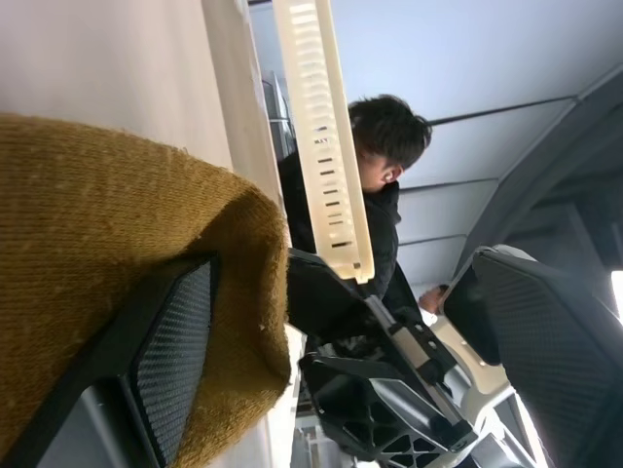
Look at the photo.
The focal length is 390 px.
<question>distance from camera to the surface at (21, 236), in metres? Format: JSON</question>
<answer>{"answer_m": 0.060}</answer>
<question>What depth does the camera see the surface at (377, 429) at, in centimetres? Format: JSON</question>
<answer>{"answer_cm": 12.5}</answer>
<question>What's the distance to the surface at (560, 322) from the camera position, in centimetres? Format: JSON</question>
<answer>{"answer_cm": 6.5}</answer>
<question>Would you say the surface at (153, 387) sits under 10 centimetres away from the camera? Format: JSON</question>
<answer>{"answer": true}</answer>
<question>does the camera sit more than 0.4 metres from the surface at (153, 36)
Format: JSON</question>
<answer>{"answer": false}</answer>
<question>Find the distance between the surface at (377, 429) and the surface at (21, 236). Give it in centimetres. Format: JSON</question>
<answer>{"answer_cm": 11.2}</answer>
